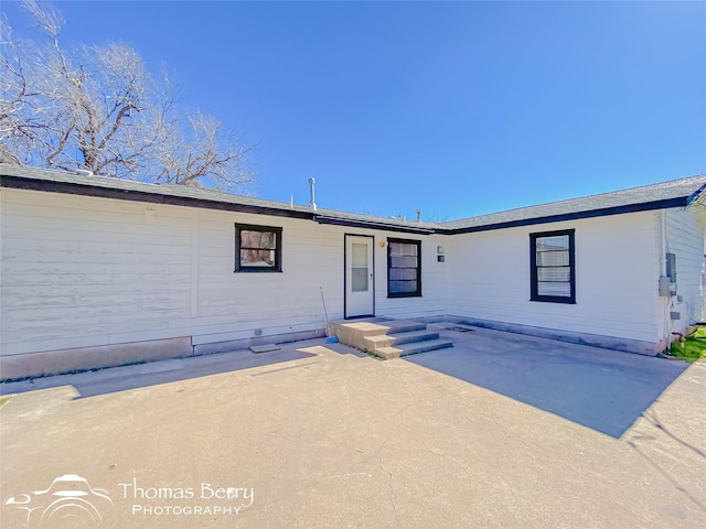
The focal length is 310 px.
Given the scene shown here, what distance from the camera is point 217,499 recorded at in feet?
6.90

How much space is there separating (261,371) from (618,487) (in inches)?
174

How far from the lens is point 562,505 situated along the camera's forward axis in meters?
2.04

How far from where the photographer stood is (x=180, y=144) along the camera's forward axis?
1457 cm

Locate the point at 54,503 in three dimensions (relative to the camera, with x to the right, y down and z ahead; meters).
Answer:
(-2.02, 1.61, 2.07)

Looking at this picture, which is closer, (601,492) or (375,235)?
(601,492)

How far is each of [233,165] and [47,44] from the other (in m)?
7.31

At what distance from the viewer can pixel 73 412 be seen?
11.6 feet

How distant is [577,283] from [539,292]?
88cm

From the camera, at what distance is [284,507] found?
203 centimetres

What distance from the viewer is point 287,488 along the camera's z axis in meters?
2.21

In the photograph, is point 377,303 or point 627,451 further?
point 377,303

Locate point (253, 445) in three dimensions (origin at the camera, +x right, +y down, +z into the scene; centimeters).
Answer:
(-92, 167, 282)

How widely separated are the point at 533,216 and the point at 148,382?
8.56 meters

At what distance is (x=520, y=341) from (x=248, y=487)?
6.78 metres

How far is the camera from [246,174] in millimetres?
16031

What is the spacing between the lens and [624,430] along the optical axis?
308cm

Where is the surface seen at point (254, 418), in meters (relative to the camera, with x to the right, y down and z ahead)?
(-1.09, 1.70, 3.38)

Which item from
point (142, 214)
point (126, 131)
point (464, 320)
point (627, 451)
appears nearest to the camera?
point (627, 451)

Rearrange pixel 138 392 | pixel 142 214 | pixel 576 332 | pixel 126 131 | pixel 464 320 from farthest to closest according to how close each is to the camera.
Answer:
1. pixel 126 131
2. pixel 464 320
3. pixel 576 332
4. pixel 142 214
5. pixel 138 392

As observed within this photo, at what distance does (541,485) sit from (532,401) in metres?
1.77

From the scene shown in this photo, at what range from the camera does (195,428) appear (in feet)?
10.4

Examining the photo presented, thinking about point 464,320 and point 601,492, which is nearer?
point 601,492
